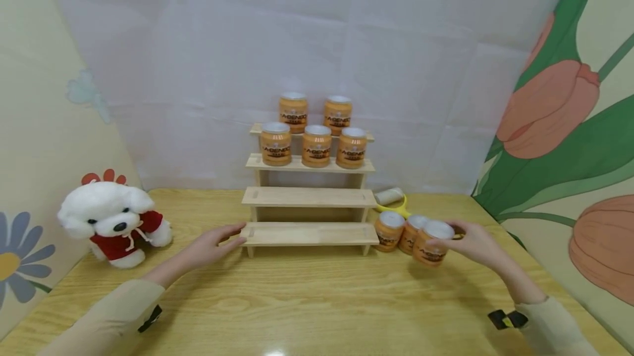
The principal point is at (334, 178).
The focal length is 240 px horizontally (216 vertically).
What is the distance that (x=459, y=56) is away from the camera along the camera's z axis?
597 millimetres

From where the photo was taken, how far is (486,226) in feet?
2.297

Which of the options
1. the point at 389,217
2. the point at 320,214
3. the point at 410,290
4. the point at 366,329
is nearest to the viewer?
the point at 366,329

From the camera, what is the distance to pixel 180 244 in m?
0.526

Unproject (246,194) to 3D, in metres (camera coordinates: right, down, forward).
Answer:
(-0.194, 0.039, 0.529)

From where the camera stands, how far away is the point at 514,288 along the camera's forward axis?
37.0 cm

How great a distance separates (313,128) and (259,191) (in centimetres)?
19.7

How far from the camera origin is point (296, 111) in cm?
54.0

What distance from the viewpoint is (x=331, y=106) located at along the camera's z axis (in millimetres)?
557

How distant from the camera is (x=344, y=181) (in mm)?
739

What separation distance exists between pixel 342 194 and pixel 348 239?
0.115 m

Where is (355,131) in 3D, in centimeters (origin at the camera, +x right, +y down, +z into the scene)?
(4.6, -11.9, 54.6)

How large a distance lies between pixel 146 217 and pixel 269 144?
30.2 centimetres

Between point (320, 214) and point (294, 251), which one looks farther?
point (320, 214)

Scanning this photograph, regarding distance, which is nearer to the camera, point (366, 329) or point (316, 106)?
point (366, 329)

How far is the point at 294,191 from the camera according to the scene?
21.94 inches

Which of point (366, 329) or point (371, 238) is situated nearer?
point (366, 329)

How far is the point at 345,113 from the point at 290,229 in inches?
12.45

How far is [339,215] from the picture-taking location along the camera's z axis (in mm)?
674

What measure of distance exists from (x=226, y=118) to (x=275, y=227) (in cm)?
33.3

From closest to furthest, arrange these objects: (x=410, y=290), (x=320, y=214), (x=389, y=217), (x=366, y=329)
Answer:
(x=366, y=329), (x=410, y=290), (x=389, y=217), (x=320, y=214)

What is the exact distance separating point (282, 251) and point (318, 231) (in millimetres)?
92

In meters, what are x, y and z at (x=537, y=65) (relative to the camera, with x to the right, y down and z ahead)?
(0.510, -0.314, 0.610)
